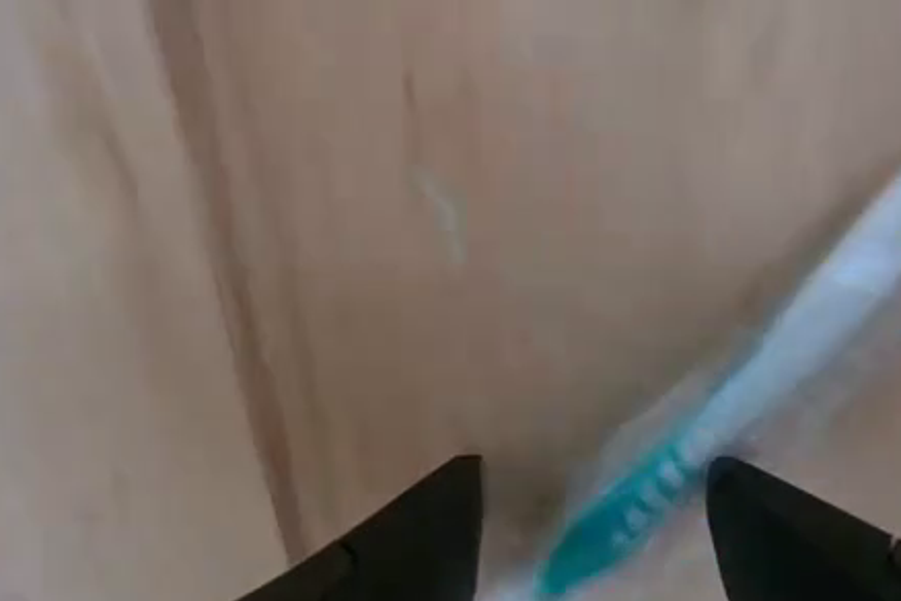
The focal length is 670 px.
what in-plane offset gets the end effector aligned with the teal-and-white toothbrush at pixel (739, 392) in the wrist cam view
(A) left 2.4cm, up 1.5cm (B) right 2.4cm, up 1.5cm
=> (B)
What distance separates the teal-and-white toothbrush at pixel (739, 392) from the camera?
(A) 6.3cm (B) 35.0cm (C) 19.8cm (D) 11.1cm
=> (D)
